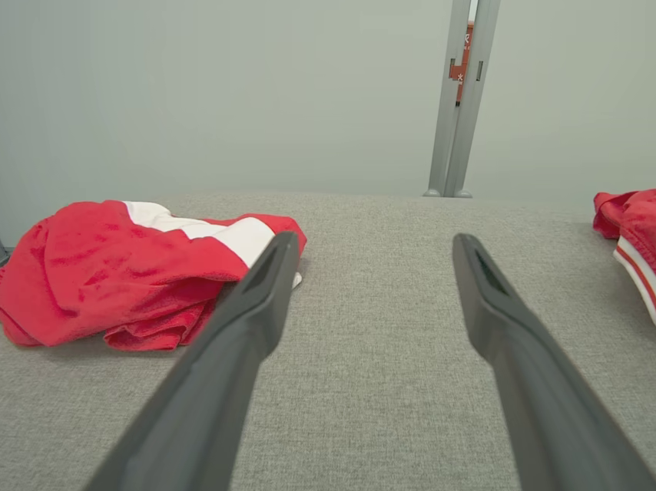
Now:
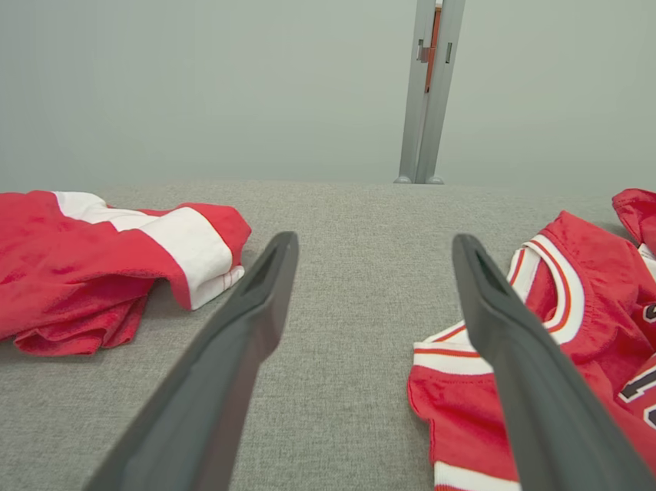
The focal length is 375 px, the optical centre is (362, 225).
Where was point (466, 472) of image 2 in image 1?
hidden
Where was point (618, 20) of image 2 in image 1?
[648, 37]
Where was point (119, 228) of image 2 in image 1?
[191, 235]
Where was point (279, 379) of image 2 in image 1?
[343, 377]
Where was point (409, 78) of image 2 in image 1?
[441, 93]
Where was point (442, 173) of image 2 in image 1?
[470, 186]
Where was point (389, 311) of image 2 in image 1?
[438, 317]
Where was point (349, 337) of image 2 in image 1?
[404, 340]
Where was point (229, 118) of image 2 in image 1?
[267, 132]
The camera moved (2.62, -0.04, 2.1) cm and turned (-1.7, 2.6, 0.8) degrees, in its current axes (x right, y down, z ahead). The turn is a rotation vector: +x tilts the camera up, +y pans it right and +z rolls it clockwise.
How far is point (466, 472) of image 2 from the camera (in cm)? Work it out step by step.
In image 1: hidden, so can't triangulate
Estimated depth: about 16.4 cm
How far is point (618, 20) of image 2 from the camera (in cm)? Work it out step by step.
In image 1: (648, 37)
Lens distortion: too large to triangulate
Estimated depth: about 65.3 cm
